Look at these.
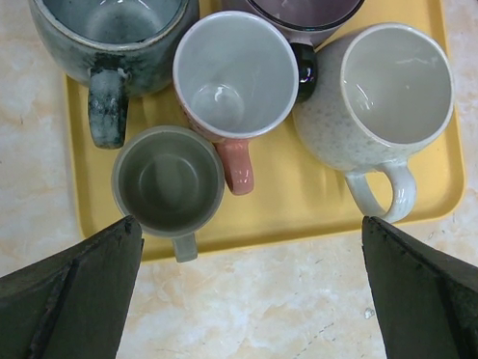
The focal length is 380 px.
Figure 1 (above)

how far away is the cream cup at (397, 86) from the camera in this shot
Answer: 26.2 centimetres.
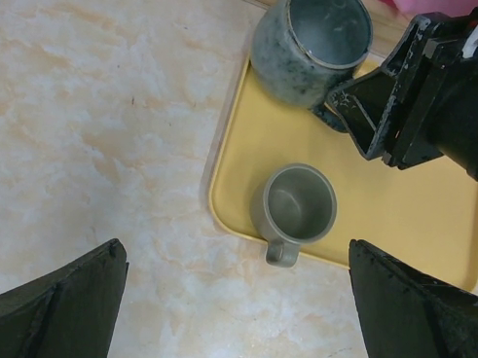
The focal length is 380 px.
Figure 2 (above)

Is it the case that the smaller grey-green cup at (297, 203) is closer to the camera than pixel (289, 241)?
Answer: No.
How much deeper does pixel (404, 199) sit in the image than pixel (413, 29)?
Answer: 18.3 centimetres.
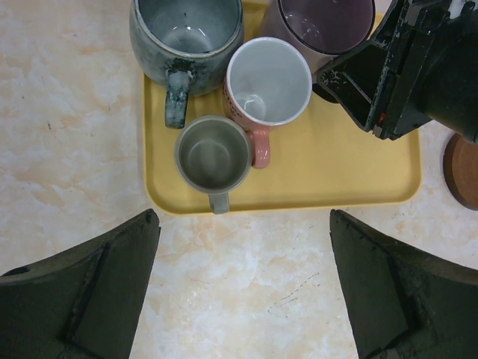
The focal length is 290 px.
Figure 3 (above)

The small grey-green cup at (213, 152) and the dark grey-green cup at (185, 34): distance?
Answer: 12.1 centimetres.
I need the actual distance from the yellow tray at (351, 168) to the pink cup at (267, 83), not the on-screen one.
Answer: 13.8 centimetres.
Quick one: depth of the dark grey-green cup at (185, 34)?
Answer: 28.8 centimetres.
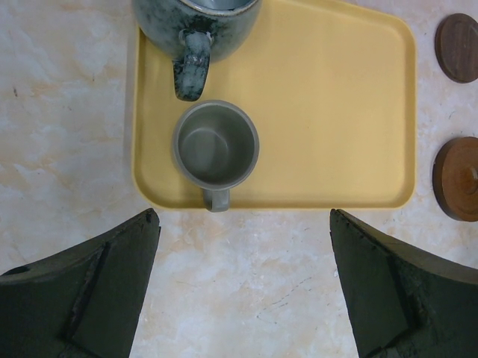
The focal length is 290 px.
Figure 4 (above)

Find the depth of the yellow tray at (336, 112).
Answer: 31.4 centimetres.
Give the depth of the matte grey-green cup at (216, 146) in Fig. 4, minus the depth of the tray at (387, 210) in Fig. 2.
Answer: -13.2 centimetres.
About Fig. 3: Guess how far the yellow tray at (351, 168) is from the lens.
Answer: 33.0 centimetres.
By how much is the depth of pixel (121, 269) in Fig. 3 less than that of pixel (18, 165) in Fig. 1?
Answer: 15.3 centimetres.
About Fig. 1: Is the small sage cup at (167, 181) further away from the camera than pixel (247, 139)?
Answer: Yes.
